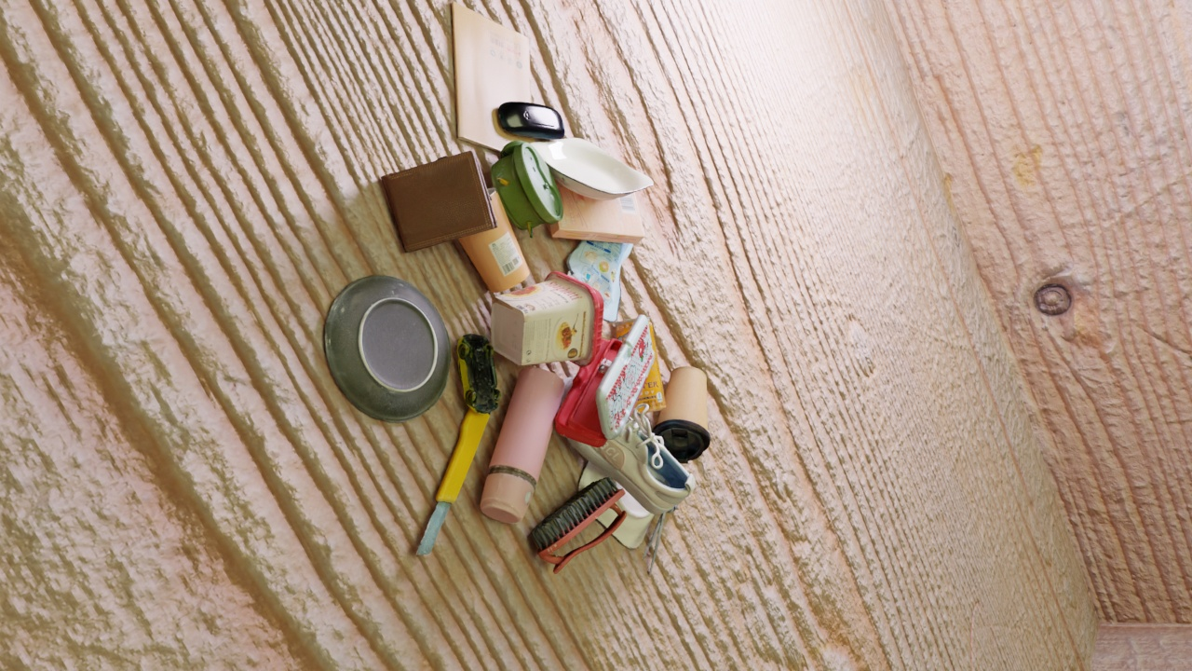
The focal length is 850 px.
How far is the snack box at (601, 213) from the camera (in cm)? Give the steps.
Edges: (549, 224), (643, 238)
Actual span parallel to the image plane ≈ 14.4 cm
Span in the image = √((643 − 549)² + (238 − 224)²) = 95 px
Distance from the camera = focal length × actual span ÷ span in the image = 850 × 14.4 ÷ 95 = 128.8 cm
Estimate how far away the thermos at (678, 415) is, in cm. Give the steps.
Edges: (678, 367), (683, 463)
Actual span parallel to the image plane ≈ 15.4 cm
Span in the image = √((683 − 678)² + (463 − 367)²) = 96 px
Distance from the camera = focal length × actual span ÷ span in the image = 850 × 15.4 ÷ 96 = 136.4 cm
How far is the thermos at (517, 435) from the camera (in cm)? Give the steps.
Edges: (546, 369), (496, 521)
Actual span parallel to the image plane ≈ 20.9 cm
Span in the image = √((546 − 496)² + (521 − 369)²) = 160 px
Distance from the camera = focal length × actual span ÷ span in the image = 850 × 20.9 ÷ 160 = 111.0 cm
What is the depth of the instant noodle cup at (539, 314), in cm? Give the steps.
Edges: (491, 320), (604, 320)
Actual span parallel to the image plane ≈ 15.1 cm
Span in the image = 604 − 491 = 113 px
Distance from the camera = focal length × actual span ÷ span in the image = 850 × 15.1 ÷ 113 = 113.6 cm
